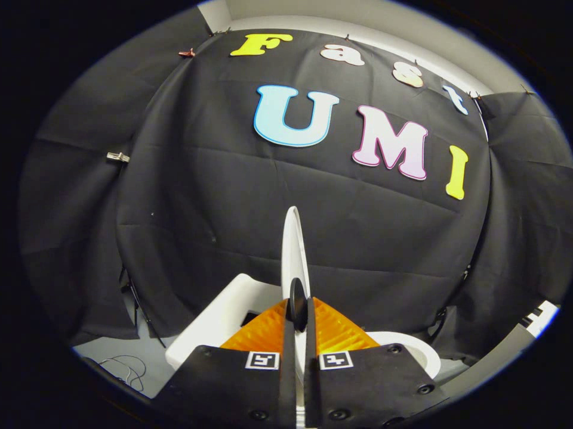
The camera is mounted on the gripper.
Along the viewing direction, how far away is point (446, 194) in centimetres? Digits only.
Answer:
74.1
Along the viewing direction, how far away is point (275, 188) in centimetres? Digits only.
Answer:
75.9
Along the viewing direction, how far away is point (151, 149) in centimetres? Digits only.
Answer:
71.8
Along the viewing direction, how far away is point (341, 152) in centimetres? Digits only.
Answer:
76.0
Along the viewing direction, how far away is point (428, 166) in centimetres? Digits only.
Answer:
74.0
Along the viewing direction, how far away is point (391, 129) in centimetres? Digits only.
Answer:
74.4
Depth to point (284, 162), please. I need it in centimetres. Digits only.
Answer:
75.2
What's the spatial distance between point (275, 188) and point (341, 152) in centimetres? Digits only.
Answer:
33.3
